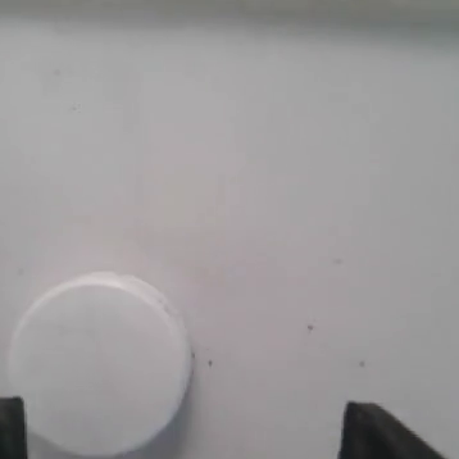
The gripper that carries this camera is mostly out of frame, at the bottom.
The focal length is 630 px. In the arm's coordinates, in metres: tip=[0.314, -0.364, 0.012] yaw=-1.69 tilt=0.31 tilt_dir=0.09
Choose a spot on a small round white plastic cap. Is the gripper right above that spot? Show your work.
Small round white plastic cap: at (103, 362)
Going straight down, the gripper lands at: (199, 397)
Gap right in the image ≈ -0.022 m
Gap up in the image ≈ 0.010 m
Image right, in the arm's axes = (cos(yaw), sin(yaw)) = (cos(-1.69), sin(-1.69)) = (-0.119, -0.993)
Image up, in the arm's axes = (-sin(yaw), cos(yaw)) = (0.993, -0.119)
Move = gap right * image right + gap up * image up = -0.022 * (-0.119, -0.993) + 0.010 * (0.993, -0.119) = (0.013, 0.021) m
Target = tip + move = (0.314, -0.364) + (0.013, 0.021) = (0.327, -0.343) m
Length of the move = sqrt(0.013^2 + 0.021^2) = 0.025 m
Lined up (within 0.02 m)? 0.025 >= 0.02, so no
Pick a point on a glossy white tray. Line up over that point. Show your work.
Glossy white tray: at (391, 192)
Going straight down, the gripper lands at: (199, 397)
Gap right in the image ≈ 0.046 m
Gap up in the image ≈ 0.051 m
Image right, in the arm's axes = (cos(yaw), sin(yaw)) = (cos(-1.69), sin(-1.69)) = (-0.119, -0.993)
Image up, in the arm's axes = (-sin(yaw), cos(yaw)) = (0.993, -0.119)
Move = gap right * image right + gap up * image up = 0.046 * (-0.119, -0.993) + 0.051 * (0.993, -0.119) = (0.045, -0.052) m
Target = tip + move = (0.314, -0.364) + (0.045, -0.052) = (0.359, -0.416) m
Length of the move = sqrt(0.045^2 + (-0.052)^2) = 0.069 m
Already lined up (within 0.02 m)? 0.069 >= 0.02, so no
